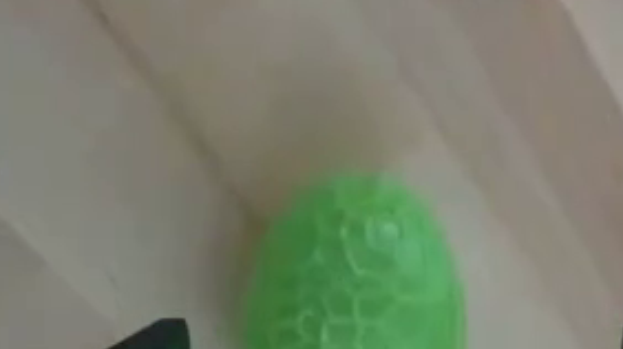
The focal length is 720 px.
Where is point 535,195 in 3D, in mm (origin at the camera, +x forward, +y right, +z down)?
(194, 62, 6)

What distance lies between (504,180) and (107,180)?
0.101 m

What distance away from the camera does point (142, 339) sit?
3.69 inches

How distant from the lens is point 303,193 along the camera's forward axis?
176 millimetres

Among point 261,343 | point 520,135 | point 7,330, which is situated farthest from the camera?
point 520,135

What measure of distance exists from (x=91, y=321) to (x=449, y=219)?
94 millimetres

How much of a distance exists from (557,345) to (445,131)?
0.075 meters

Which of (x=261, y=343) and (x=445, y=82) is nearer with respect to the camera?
(x=261, y=343)

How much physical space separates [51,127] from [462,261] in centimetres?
10.8

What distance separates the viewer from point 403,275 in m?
0.142

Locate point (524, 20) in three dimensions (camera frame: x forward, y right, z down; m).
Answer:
(0.181, 0.054, -0.039)

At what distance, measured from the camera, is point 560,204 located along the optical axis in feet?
0.645

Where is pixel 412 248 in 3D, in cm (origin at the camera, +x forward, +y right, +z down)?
(14.5, 2.1, 1.5)

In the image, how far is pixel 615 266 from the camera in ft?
0.669

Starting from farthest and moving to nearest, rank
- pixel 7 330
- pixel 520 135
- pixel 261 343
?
pixel 520 135
pixel 7 330
pixel 261 343

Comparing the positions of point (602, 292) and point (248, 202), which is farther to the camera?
point (602, 292)

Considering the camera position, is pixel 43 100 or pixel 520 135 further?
pixel 520 135

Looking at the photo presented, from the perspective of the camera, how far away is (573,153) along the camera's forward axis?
0.194 metres

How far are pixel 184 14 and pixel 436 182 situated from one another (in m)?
0.074

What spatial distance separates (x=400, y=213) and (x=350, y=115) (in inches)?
1.41

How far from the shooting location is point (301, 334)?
0.463 ft

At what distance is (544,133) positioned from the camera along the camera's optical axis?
191 mm

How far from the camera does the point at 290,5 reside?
16.8 cm
